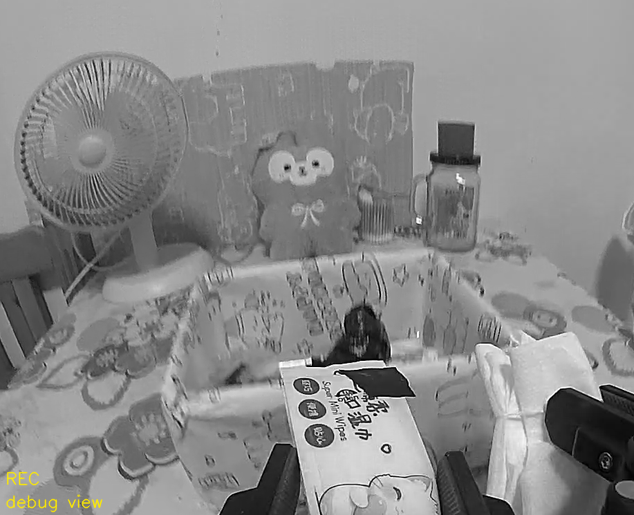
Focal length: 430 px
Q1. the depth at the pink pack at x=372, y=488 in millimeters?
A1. It's about 100 mm away.

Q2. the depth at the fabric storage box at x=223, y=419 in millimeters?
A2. That's 189 mm.

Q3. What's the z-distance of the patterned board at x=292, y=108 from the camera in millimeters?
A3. Roughly 644 mm.

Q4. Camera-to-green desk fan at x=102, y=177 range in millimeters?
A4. The green desk fan at x=102, y=177 sits about 431 mm away.

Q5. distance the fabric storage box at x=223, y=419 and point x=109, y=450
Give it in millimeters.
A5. Around 172 mm, point to point.

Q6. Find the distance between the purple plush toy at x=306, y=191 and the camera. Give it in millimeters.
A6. 573 mm, roughly.

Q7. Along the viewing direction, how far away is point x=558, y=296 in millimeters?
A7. Maybe 452 mm.

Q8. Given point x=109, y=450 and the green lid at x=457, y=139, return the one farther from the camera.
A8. the green lid at x=457, y=139

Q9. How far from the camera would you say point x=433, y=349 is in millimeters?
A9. I'd estimate 331 mm.

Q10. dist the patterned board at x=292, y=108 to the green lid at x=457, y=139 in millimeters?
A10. 256 mm

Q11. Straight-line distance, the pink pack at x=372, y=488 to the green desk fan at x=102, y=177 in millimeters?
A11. ~447 mm

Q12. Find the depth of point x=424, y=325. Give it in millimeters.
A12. Its depth is about 351 mm.

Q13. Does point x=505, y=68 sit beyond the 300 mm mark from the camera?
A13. Yes

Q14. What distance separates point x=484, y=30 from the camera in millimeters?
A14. That's 607 mm.

